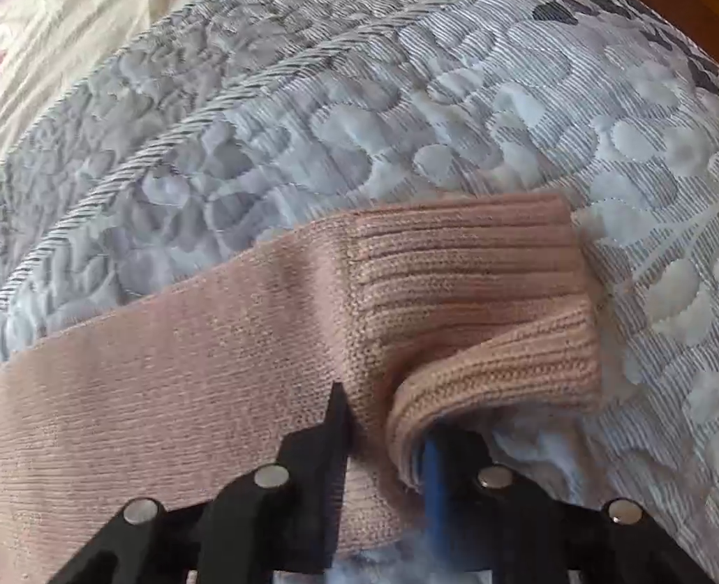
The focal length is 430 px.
depth of the spot at pixel (315, 10)	19.1 cm
the spot at pixel (621, 250) camera range	11.6 cm
farther target (the spot at pixel (40, 380), the spot at pixel (707, 542))	the spot at pixel (40, 380)
farther target (the spot at pixel (336, 1), the spot at pixel (633, 475))	the spot at pixel (336, 1)
the spot at pixel (277, 317) observed depth	12.4 cm
